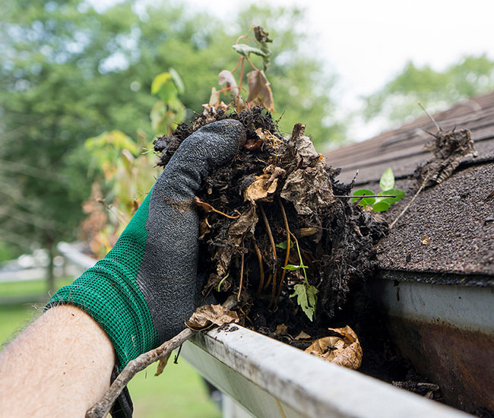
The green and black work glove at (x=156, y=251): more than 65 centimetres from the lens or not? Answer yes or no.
No
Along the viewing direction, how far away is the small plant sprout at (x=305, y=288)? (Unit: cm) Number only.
39.1
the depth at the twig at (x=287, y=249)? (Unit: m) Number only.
0.386
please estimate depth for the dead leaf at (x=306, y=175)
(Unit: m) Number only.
0.389
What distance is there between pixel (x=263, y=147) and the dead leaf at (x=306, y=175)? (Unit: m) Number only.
0.047
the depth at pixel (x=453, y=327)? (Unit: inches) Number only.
12.9
